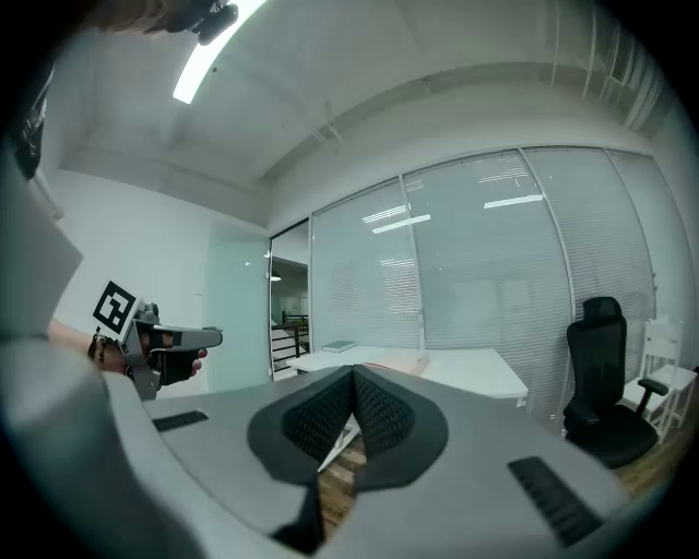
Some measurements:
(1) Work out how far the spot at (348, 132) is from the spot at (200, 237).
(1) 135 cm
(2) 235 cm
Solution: (2) 235 cm
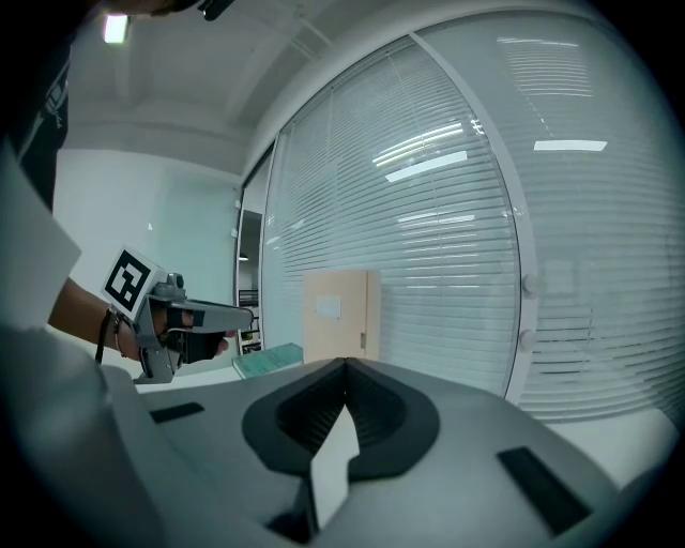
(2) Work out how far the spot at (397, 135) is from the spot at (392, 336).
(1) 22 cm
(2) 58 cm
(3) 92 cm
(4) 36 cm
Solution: (2) 58 cm
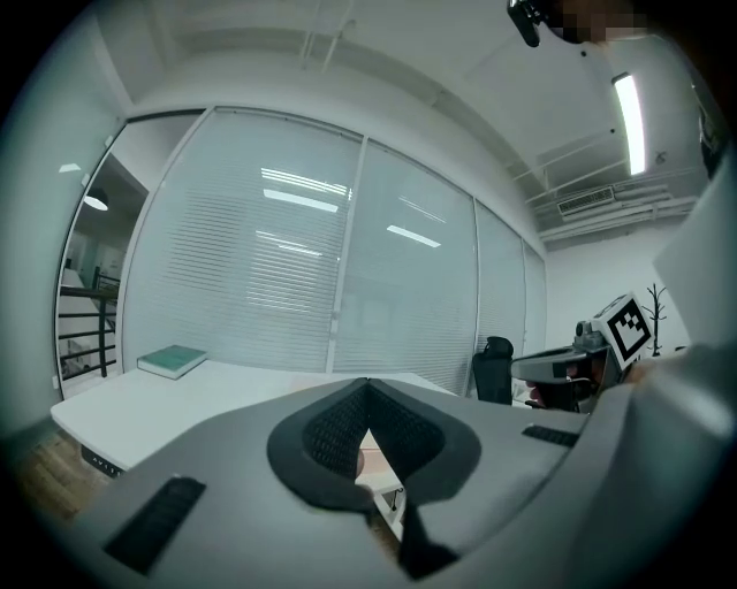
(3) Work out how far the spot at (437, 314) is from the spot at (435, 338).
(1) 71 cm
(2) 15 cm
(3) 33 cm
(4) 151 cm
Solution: (2) 15 cm
